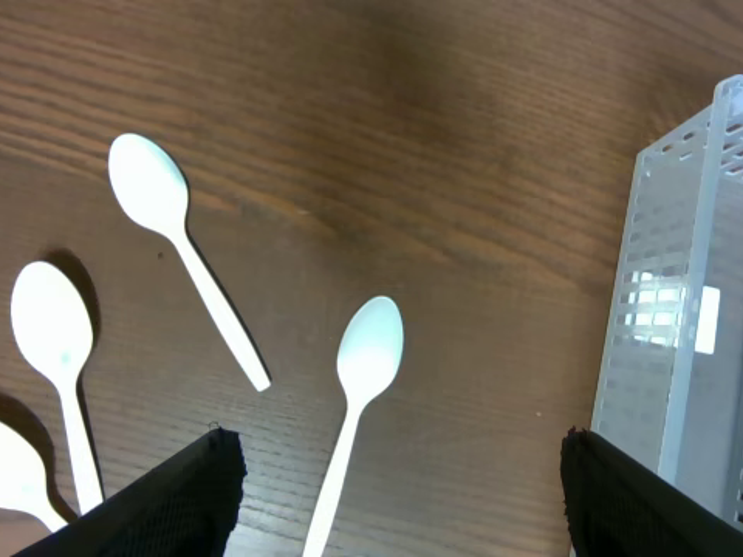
- the white plastic spoon near (370, 348) left/right of gripper: left
- jaw tips to the white plastic spoon near (370, 348) forward along the approach axis (mm): 183
